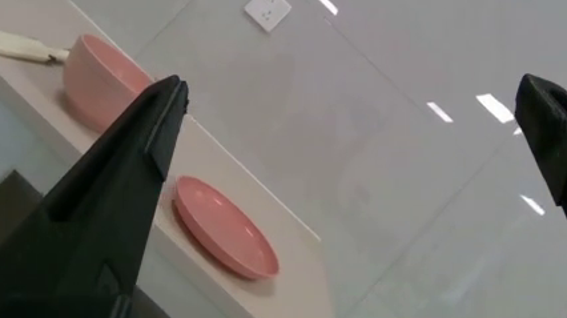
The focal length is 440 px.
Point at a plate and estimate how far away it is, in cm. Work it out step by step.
Location: (225, 229)
Edges: (173, 186), (273, 277)
Apparent size = sqrt((273 - 173)^2 + (277 - 186)^2) = 135 px
True size: about 16.5 cm
Depth = focal length * true size / apparent size = 440 * 16.5 / 135 = 53.8 cm
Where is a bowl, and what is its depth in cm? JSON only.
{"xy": [99, 77], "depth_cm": 48.9}
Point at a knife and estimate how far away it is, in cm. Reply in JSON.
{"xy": [13, 44], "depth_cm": 49.7}
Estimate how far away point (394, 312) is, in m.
1.055
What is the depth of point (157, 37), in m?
1.077
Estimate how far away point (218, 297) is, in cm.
44.4
